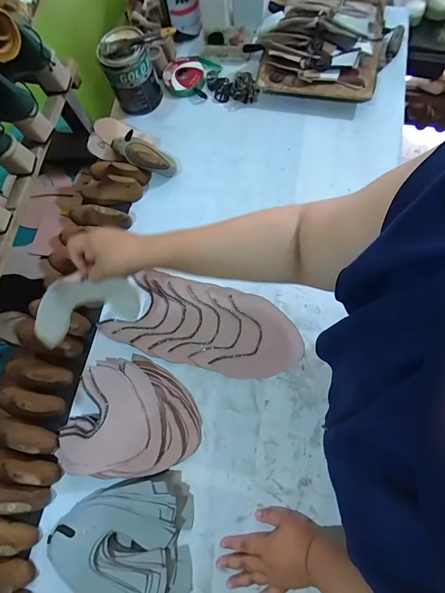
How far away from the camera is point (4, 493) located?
0.584 meters

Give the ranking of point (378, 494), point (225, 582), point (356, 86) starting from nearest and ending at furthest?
point (378, 494), point (225, 582), point (356, 86)

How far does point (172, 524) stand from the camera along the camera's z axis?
54.9cm

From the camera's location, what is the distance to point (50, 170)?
3.168 feet

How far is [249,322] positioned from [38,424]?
0.450 meters

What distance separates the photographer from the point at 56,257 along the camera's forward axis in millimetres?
715

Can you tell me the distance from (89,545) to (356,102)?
1013mm

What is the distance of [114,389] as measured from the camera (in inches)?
23.74

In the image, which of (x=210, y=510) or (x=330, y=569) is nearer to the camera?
(x=330, y=569)

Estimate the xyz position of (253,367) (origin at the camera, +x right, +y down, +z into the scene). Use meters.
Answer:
(0.062, 0.139, 0.631)

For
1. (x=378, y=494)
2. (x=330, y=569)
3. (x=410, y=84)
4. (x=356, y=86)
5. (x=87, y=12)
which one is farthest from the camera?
(x=87, y=12)

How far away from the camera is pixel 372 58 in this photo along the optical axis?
72.1 cm

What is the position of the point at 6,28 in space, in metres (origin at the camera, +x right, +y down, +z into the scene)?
(-0.263, -0.328, 0.422)

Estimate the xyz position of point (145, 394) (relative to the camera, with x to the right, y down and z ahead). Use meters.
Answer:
(-0.138, 0.178, 0.598)

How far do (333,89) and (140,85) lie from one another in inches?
16.67

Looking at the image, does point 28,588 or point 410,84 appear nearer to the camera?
point 28,588

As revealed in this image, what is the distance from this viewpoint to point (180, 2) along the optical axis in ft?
2.519

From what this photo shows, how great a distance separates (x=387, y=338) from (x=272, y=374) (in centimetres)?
36.8

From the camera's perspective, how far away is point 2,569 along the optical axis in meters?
0.557

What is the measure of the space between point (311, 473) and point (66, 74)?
3.123 feet

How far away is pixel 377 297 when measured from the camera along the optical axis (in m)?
0.288

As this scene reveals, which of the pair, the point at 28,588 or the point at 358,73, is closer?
the point at 28,588

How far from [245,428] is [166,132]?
684 mm
